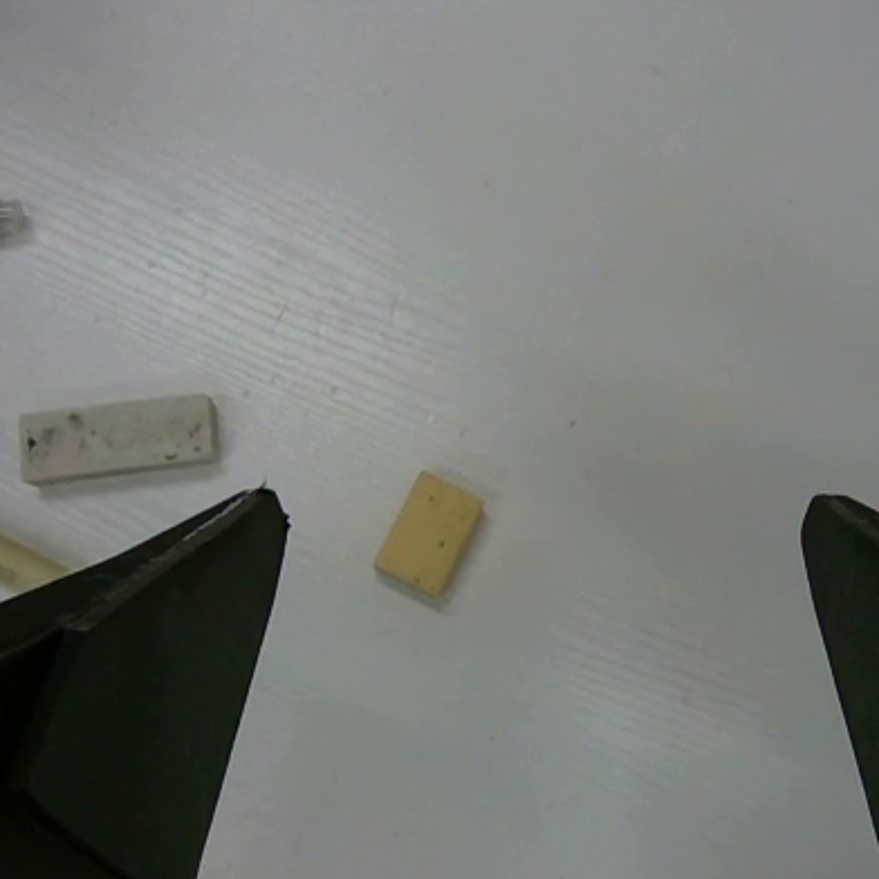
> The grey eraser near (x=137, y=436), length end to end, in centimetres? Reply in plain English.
The real-world length of the grey eraser near (x=137, y=436) comes to approximately 5.5 centimetres.
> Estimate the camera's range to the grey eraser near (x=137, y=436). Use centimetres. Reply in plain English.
From the lens, the grey eraser near (x=137, y=436) is about 26.0 centimetres away.
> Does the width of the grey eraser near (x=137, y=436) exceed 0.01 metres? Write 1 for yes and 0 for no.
1
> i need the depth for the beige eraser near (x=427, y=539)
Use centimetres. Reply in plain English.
From the viewpoint of this photo, the beige eraser near (x=427, y=539) is 26.4 centimetres away.
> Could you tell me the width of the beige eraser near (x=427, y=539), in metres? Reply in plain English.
To fit around the beige eraser near (x=427, y=539), the fingers should spread 0.021 metres.
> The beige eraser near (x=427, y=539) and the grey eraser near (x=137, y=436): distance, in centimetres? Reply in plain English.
Taking depth into account, the beige eraser near (x=427, y=539) and the grey eraser near (x=137, y=436) are 9.1 centimetres apart.
